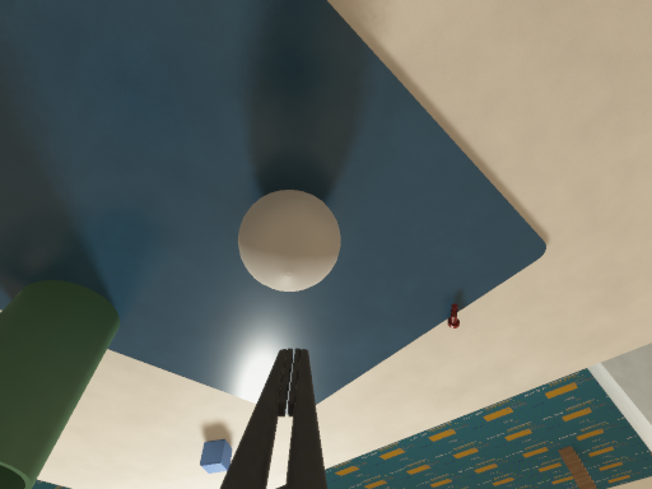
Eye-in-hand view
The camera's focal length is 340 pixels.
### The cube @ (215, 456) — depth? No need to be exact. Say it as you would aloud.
Three hundred seventy-three millimetres.

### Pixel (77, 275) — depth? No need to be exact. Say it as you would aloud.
Two hundred thirty-two millimetres.

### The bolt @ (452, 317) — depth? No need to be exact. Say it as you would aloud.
Two hundred seventy-three millimetres.

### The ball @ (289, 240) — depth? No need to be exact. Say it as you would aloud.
One hundred sixty-three millimetres.

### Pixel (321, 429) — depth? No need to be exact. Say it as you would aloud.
Three hundred ninety millimetres.

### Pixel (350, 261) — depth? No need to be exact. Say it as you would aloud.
Two hundred forty millimetres.

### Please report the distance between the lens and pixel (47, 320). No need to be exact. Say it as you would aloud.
Two hundred ten millimetres.

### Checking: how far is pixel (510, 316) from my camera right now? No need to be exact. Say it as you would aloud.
Two hundred ninety millimetres.

